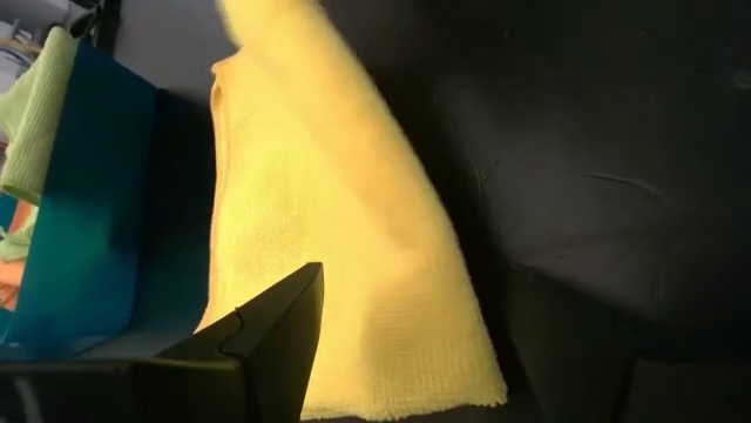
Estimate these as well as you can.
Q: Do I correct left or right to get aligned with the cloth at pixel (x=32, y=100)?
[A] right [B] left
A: [B]
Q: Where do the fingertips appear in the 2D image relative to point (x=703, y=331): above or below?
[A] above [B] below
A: [A]
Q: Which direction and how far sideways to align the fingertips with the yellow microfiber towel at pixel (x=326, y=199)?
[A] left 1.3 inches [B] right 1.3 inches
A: [A]
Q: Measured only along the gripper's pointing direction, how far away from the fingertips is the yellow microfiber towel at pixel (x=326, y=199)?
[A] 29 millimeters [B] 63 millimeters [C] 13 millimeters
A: [B]
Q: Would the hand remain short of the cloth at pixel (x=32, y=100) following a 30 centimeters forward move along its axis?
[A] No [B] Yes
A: [A]
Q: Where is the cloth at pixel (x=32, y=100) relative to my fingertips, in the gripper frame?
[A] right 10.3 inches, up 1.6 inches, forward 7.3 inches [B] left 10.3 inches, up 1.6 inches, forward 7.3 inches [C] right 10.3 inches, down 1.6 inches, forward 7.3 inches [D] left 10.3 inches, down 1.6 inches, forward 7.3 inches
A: [B]
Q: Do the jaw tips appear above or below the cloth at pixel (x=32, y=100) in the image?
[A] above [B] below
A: [B]
